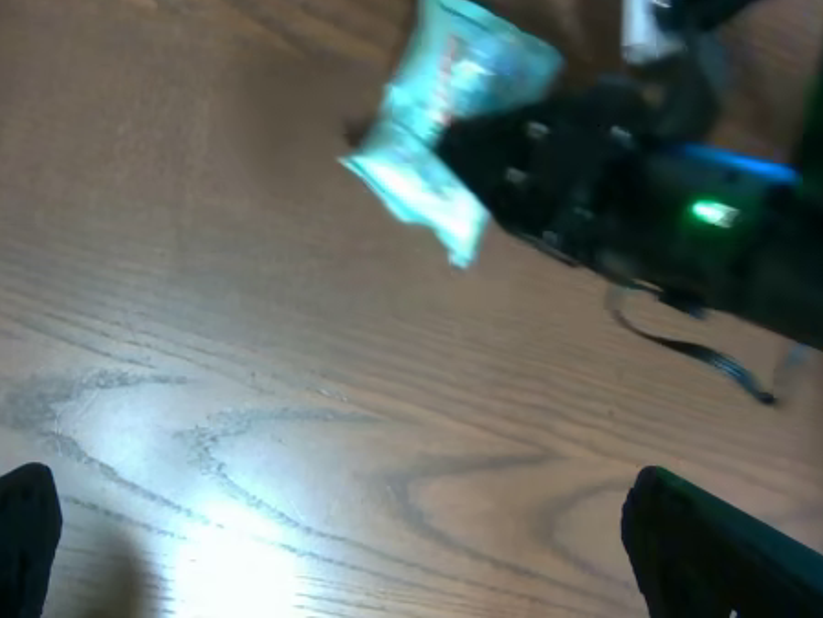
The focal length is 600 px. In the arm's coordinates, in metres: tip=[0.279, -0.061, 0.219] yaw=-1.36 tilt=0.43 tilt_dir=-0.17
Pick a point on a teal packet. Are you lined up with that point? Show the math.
Teal packet: pixel (477, 68)
Spot straight below the gripper: (261, 327)
Offset right in the image: about 0.099 m
Offset up in the image: about 0.130 m
Image right, in the arm's axes = (cos(yaw), sin(yaw)) = (cos(-1.36), sin(-1.36)) = (0.209, -0.978)
Image up, in the arm's axes = (-sin(yaw), cos(yaw)) = (0.978, 0.209)
Move = offset right * image right + offset up * image up = 0.099 * (0.209, -0.978) + 0.130 * (0.978, 0.209) = (0.148, -0.070) m
New position = tip + move = (0.279, -0.061) + (0.148, -0.070) = (0.427, -0.131) m
Length of the move = sqrt(0.148^2 + (-0.070)^2) = 0.164 m
Lined up (within 0.02 m)? 0.164 >= 0.02, so no
